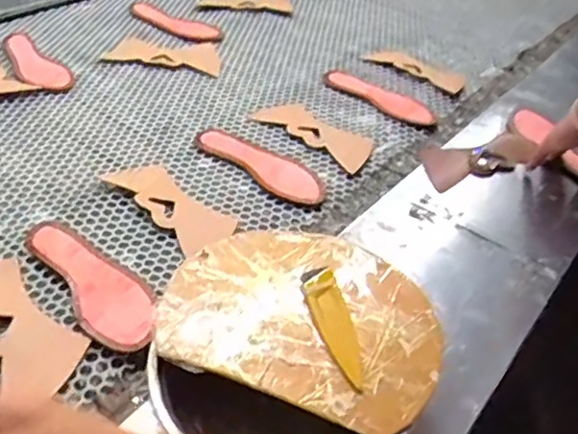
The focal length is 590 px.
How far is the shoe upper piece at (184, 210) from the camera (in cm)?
76.9
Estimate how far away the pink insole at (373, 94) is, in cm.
103.1
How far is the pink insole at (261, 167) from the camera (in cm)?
85.4
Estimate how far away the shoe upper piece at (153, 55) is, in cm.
108.5
